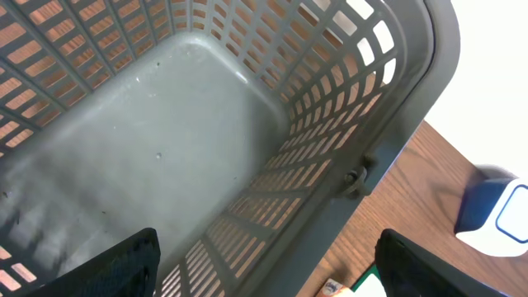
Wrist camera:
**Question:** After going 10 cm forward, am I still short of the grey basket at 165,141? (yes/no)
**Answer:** yes

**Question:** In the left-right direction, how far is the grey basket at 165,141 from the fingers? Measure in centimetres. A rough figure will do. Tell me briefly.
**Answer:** 14 cm to the left, more or less.

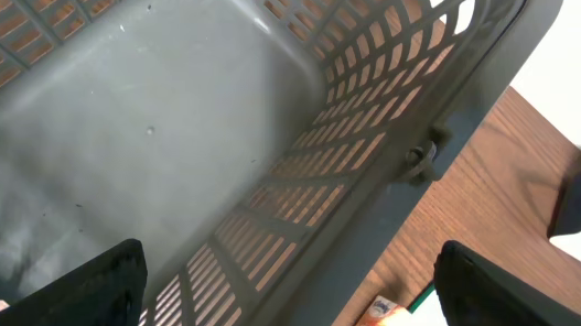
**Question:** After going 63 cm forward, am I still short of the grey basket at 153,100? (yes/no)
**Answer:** no

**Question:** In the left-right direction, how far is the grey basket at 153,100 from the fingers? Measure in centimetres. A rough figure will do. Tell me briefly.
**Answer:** 14 cm to the left, more or less.

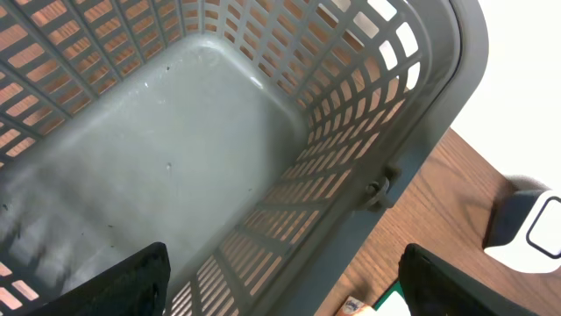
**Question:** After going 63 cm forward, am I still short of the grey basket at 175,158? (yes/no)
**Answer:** no

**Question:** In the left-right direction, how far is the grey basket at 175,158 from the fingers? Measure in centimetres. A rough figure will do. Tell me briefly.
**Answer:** 14 cm to the left, more or less.

